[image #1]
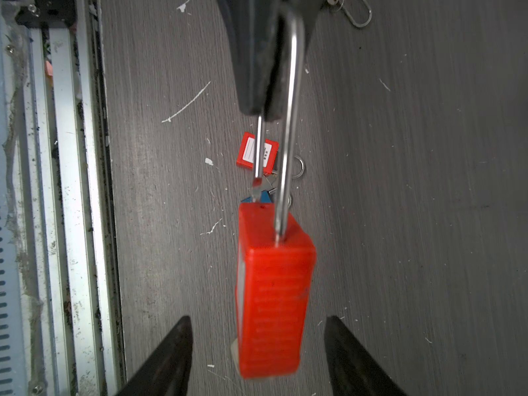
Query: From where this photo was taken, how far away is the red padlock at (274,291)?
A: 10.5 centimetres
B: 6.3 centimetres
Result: B
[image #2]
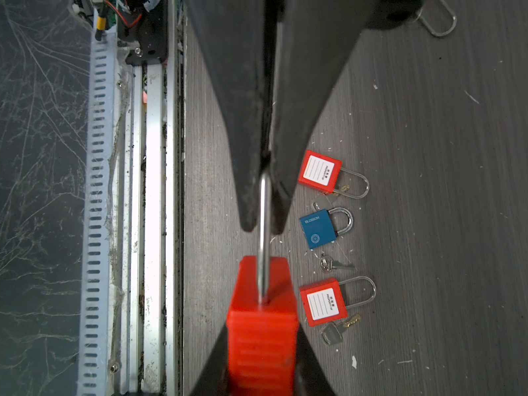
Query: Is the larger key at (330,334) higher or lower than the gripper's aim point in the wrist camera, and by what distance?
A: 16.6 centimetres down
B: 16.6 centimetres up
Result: A
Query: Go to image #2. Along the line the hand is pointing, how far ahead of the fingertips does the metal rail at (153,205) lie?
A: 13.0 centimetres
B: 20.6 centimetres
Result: B
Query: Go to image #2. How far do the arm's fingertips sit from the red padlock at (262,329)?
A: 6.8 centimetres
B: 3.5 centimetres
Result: B
